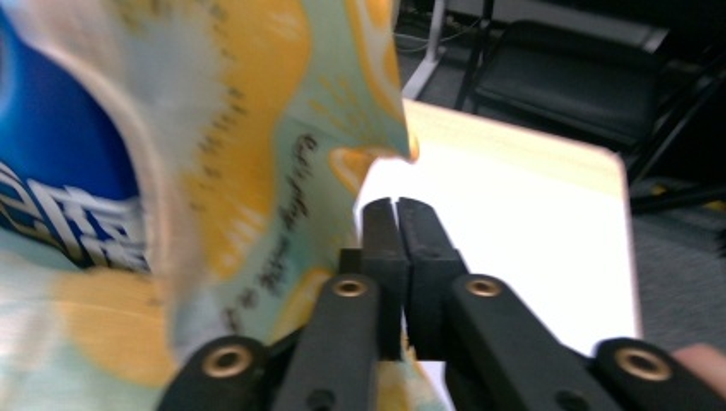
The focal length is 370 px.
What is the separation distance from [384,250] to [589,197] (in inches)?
12.44

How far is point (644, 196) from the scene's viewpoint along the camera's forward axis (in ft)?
3.654

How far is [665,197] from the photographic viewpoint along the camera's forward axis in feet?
3.503

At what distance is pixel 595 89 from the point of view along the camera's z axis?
0.821 meters

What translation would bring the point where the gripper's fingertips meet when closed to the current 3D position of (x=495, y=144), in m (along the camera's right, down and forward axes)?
(0.124, -0.066, 0.255)

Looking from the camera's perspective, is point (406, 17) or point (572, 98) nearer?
point (572, 98)

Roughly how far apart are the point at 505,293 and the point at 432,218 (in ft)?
0.110

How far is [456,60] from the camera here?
1.677 metres

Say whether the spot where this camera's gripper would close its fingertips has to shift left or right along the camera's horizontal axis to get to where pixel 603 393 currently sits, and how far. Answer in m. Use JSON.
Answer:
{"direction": "right", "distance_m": 0.021}

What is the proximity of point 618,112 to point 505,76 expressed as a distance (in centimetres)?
24.6

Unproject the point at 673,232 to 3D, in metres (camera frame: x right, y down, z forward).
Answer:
(0.957, 0.082, 1.133)

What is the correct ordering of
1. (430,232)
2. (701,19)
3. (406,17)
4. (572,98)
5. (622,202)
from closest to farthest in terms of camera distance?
(430,232) → (622,202) → (701,19) → (572,98) → (406,17)

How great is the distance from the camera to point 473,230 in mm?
297

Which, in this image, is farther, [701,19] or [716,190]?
[716,190]

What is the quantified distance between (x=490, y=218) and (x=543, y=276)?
0.060 meters

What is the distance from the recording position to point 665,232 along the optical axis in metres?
1.132

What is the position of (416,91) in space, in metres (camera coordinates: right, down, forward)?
(0.220, -0.454, 1.486)

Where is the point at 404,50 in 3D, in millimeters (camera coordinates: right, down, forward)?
(201, -723, 1734)

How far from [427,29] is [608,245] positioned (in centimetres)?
180.1

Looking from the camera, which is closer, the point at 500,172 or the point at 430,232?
the point at 430,232

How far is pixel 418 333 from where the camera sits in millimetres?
79

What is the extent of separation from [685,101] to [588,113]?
17.7 cm

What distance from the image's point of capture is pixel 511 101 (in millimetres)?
837

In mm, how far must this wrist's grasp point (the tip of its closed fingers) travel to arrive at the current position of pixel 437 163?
245

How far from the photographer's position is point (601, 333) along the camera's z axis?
25.0 centimetres

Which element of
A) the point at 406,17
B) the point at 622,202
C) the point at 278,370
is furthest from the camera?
the point at 406,17

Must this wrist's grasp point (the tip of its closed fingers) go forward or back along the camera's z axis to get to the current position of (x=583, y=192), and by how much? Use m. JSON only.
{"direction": "forward", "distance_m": 0.219}
